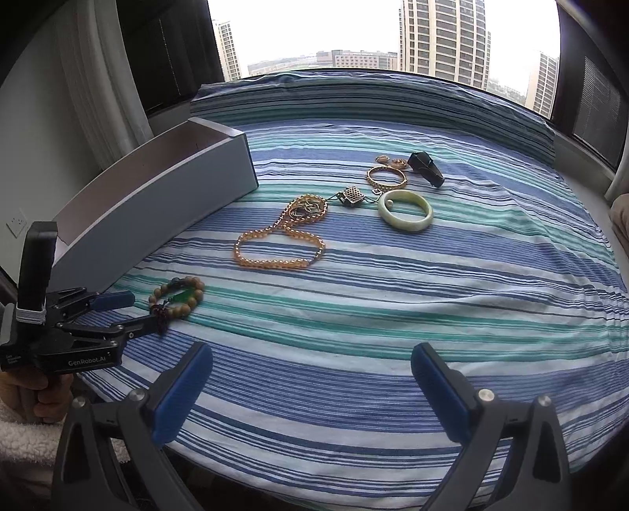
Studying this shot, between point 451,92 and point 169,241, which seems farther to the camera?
point 451,92

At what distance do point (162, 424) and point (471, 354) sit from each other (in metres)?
0.24

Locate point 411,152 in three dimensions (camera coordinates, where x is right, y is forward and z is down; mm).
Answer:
(202, 416, -241)

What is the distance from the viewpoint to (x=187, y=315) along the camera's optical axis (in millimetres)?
242

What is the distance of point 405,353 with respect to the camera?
198 millimetres

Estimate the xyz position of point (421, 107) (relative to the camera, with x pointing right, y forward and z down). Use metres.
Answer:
(0.297, 0.489, -0.442)

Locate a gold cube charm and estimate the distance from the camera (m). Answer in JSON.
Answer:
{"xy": [351, 196], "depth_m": 0.322}

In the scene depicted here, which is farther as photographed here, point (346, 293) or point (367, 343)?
point (346, 293)

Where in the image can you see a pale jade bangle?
[405,226]

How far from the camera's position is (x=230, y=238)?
0.31 meters

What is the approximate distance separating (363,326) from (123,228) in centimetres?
33.1

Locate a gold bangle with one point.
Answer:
[387, 188]

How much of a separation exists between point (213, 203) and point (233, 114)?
0.48 metres

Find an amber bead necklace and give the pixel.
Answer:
(274, 263)

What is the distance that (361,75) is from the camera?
1.606 ft

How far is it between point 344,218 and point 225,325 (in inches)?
7.76

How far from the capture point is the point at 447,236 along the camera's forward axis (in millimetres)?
277

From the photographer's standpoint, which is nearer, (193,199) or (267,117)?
(193,199)

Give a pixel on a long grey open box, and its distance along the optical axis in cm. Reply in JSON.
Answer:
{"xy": [157, 200], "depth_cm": 27.2}

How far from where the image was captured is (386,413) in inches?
6.59

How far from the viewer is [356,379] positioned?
19.0 centimetres

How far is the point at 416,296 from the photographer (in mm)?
230
